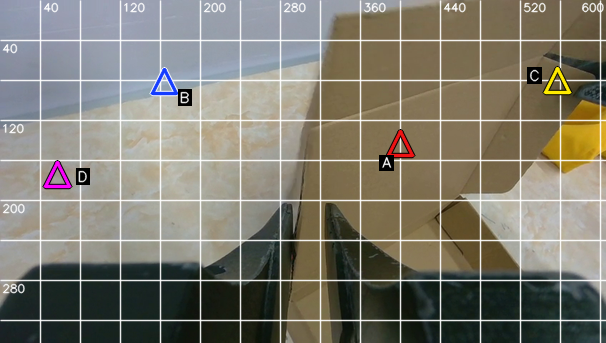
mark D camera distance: 33.8 centimeters
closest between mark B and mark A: mark A
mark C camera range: 26.7 centimeters
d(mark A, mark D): 36.5 centimeters
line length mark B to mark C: 46.6 centimeters
